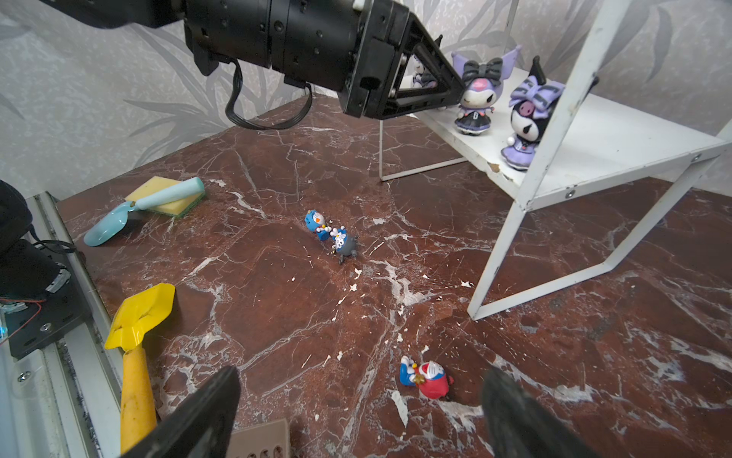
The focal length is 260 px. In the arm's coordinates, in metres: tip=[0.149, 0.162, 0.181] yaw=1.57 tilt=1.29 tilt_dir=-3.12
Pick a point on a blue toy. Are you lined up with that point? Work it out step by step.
Blue toy: at (317, 224)
Where the gripper would land if lowered straight down: below the image
Gap right in the image ≈ -0.069 m
Gap up in the image ≈ 0.256 m
Image right, in the arm's axes = (cos(yaw), sin(yaw)) = (cos(1.57), sin(1.57)) = (0.001, 1.000)
Image up, in the arm's axes = (-sin(yaw), cos(yaw)) = (-1.000, 0.001)
Move = gap right × image right + gap up × image up = -0.069 × (0.001, 1.000) + 0.256 × (-1.000, 0.001) = (-0.256, -0.069) m
New position = tip + move = (0.149, 0.162) + (-0.256, -0.069) = (-0.107, 0.093) m
Length of the move = √((-0.256)² + (-0.069)²) = 0.265 m
Lined up (within 0.02 m)? 0.265 ≥ 0.02, so no
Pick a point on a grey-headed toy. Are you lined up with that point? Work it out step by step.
Grey-headed toy: at (346, 243)
Where the gripper would land if lowered straight down: below the image
Gap right in the image ≈ -0.023 m
Gap up in the image ≈ 0.212 m
Image right, in the arm's axes = (cos(yaw), sin(yaw)) = (cos(1.57), sin(1.57)) = (0.001, 1.000)
Image up, in the arm's axes = (-sin(yaw), cos(yaw)) = (-1.000, 0.001)
Move = gap right × image right + gap up × image up = -0.023 × (0.001, 1.000) + 0.212 × (-1.000, 0.001) = (-0.212, -0.023) m
New position = tip + move = (0.149, 0.162) + (-0.212, -0.023) = (-0.063, 0.139) m
Length of the move = √((-0.212)² + (-0.023)²) = 0.213 m
Lined up (within 0.02 m)? 0.213 ≥ 0.02, so no
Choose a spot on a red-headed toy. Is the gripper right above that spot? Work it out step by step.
Red-headed toy: at (428, 379)
Where the gripper would land if lowered straight down: below the image
Gap right in the image ≈ 0.054 m
Gap up in the image ≈ 0.049 m
Image right, in the arm's axes = (cos(yaw), sin(yaw)) = (cos(1.57), sin(1.57)) = (0.001, 1.000)
Image up, in the arm's axes = (-sin(yaw), cos(yaw)) = (-1.000, 0.001)
Move = gap right × image right + gap up × image up = 0.054 × (0.001, 1.000) + 0.049 × (-1.000, 0.001) = (-0.049, 0.054) m
New position = tip + move = (0.149, 0.162) + (-0.049, 0.054) = (0.100, 0.216) m
Length of the move = √((-0.049)² + 0.054²) = 0.073 m
Lined up (within 0.02 m)? 0.073 ≥ 0.02, so no
